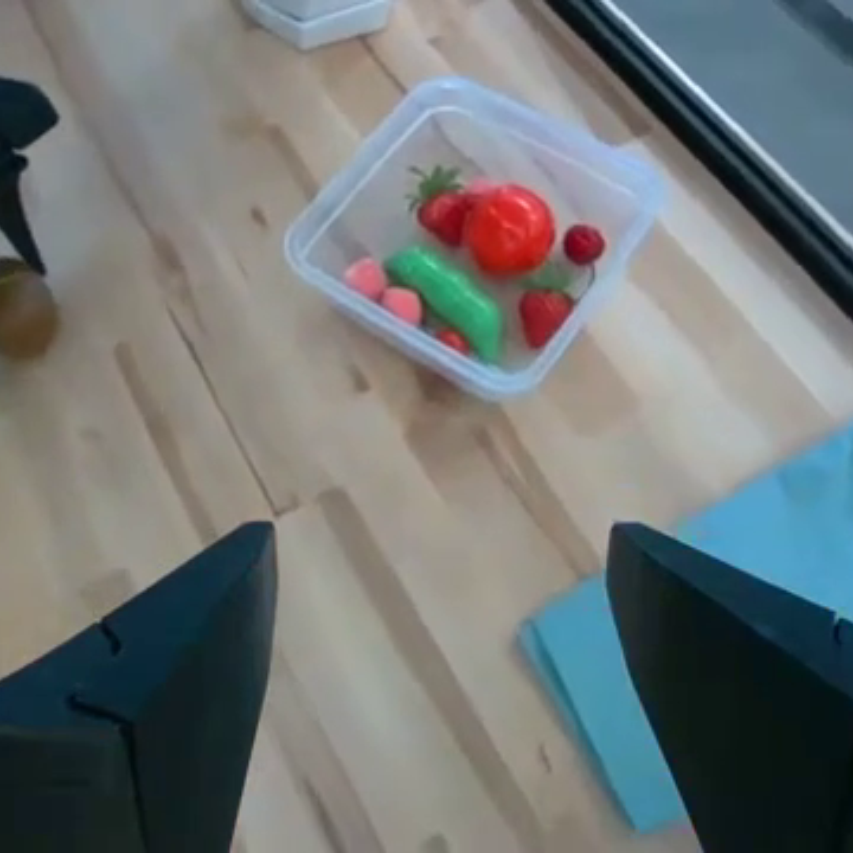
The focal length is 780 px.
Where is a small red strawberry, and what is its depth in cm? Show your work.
Position in the image: (437, 200)
Endpoints: (434, 234), (445, 166)
Apparent size = sqrt((445 - 434)^2 + (234 - 166)^2) = 69 px
Actual size: about 4.2 cm
Depth = focal length * actual size / apparent size = 780 * 4.2 / 69 = 47.5 cm
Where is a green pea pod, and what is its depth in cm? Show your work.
Position in the image: (422, 271)
Endpoints: (400, 251), (501, 341)
Apparent size = sqrt((501 - 400)^2 + (341 - 251)^2) = 135 px
Actual size: about 8.3 cm
Depth = focal length * actual size / apparent size = 780 * 8.3 / 135 = 48.0 cm
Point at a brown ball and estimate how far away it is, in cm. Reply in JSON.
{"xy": [5, 297], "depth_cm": 47.2}
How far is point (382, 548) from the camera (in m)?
0.43
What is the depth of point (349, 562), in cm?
42.4
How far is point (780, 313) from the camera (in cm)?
47.1
